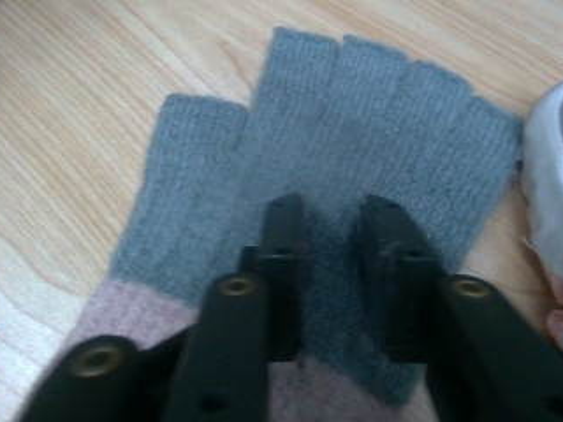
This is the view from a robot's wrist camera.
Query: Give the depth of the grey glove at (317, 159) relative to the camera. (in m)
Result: Roughly 0.100 meters from the viewpoint.
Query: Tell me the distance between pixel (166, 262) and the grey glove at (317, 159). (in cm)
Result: About 4.6 centimeters apart.
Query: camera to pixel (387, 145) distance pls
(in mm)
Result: Around 100 millimeters.
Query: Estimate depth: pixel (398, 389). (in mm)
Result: Maybe 81 millimeters.
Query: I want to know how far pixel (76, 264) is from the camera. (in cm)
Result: It's roughly 11.5 centimeters from the lens.
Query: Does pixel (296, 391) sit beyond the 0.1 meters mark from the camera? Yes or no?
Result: no
